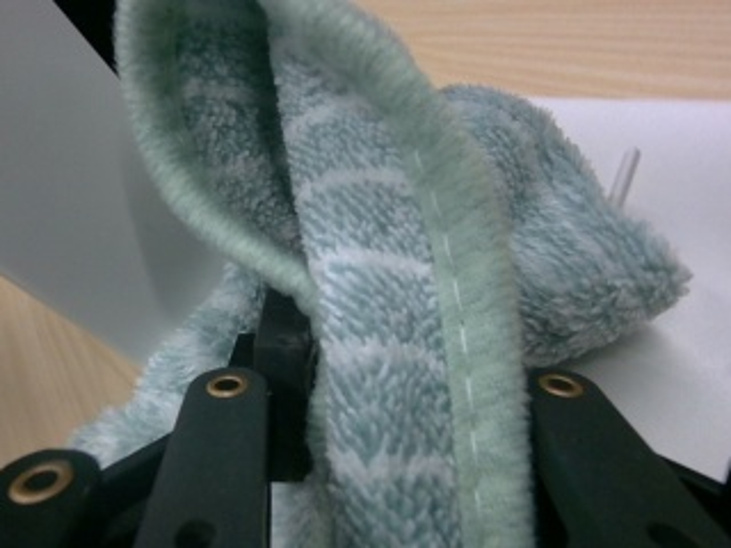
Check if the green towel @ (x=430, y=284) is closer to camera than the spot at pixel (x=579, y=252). yes
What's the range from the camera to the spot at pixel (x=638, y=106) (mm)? 182 mm
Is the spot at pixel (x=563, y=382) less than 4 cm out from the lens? no
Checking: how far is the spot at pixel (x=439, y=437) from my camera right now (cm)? 6.6 cm
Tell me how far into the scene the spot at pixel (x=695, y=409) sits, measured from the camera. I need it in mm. 120 mm
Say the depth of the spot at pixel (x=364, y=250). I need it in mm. 69 mm
